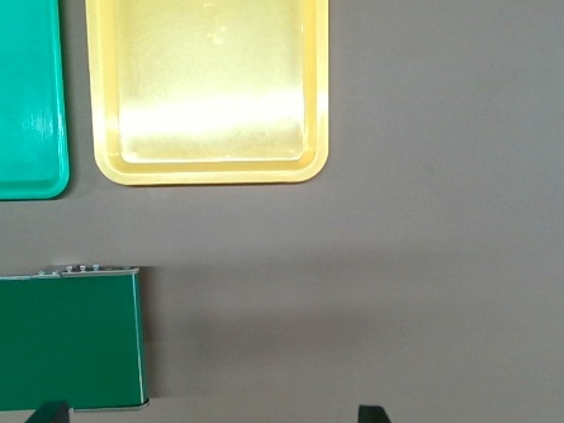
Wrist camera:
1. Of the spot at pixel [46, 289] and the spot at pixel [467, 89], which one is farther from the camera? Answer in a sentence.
Of the two, the spot at pixel [467, 89] and the spot at pixel [46, 289], the farther is the spot at pixel [467, 89].
